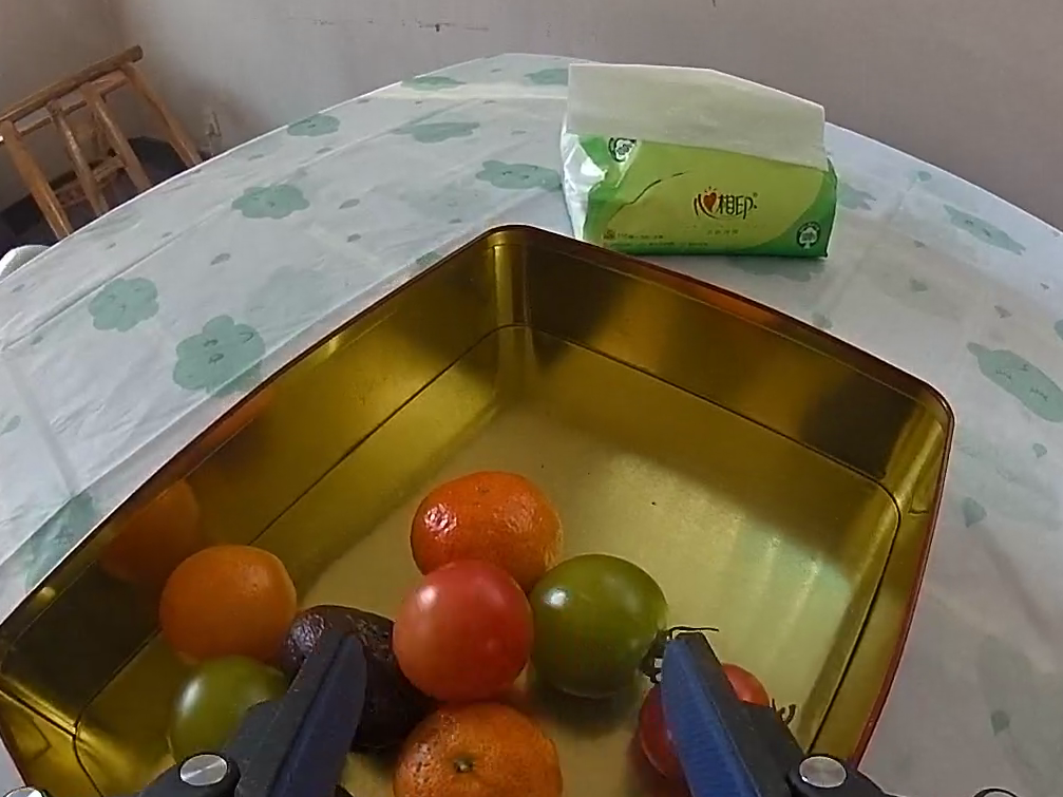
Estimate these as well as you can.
When rendering a z-buffer whose values increase with distance from the camera, which has the smaller value, the green tissue pack at pixel (679, 162) or the red tomato at pixel (462, 628)? the red tomato
Suppose the image is rotated so its left edge becomes the top edge. Would the green tissue pack at pixel (679, 162) be below or above the red tomato at pixel (462, 628)? below
If the green tissue pack at pixel (679, 162) were used as a stand-in for the size of the red tomato at pixel (462, 628), would that overestimate or underestimate the size of the red tomato at pixel (462, 628)? overestimate
Would a camera move just long enough to touch the green tissue pack at pixel (679, 162) be too short to touch the red tomato at pixel (462, 628)? no
If this photo were turned upside down, which would then appear higher in it: the green tissue pack at pixel (679, 162) or the red tomato at pixel (462, 628)? the red tomato
Spin the picture a full turn in its own plane. Which side of the green tissue pack at pixel (679, 162) is the red tomato at pixel (462, 628) on then, left or right? left
